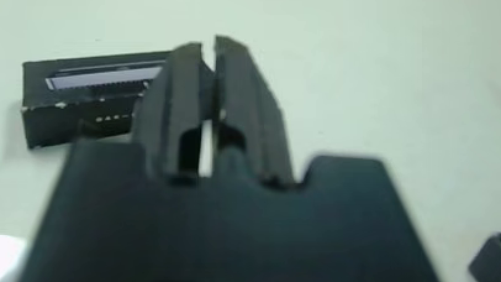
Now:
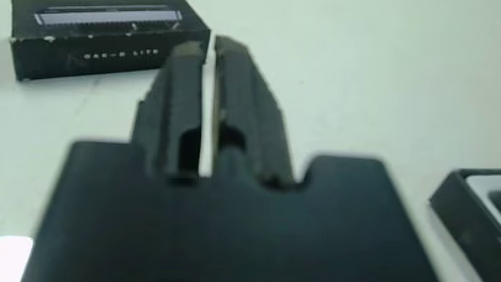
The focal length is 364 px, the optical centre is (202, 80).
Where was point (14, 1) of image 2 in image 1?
[25, 65]
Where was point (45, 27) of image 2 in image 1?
[56, 93]
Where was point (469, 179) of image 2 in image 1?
out of view
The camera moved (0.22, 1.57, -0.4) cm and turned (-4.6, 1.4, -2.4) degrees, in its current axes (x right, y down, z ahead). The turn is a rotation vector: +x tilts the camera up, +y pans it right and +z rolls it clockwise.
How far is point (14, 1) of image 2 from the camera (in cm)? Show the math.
In image 1: (25, 65)
Lens distortion: small
Corrected for the turn = (25, 65) rotated by (4.6, -1.4, 2.4) degrees = (14, 27)
Disparity in y = 27 - 1 = 26 px
Pixels from centre = 27 - 80 = -53 px
Depth = (focal length × move down - pixels from centre × move ahead) / disparity = (364 × 1.57 - (-53) × (-0.4)) / 26 = (571.48 - 21.2) / 26 = 550.28 / 26 = 21.2 cm
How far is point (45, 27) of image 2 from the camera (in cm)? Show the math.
In image 1: (56, 93)
Lens distortion: small
Corrected for the turn = (56, 93) rotated by (4.6, -1.4, 2.4) degrees = (46, 57)
Disparity in y = 57 - 27 = 30 px
Pixels from centre = 57 - 80 = -23 px
Depth = (focal length × move down - pixels from centre × move ahead) / disparity = (364 × 1.57 - (-23) × (-0.4)) / 30 = (571.48 - 9.2) / 30 = 562.28 / 30 = 18.7 cm
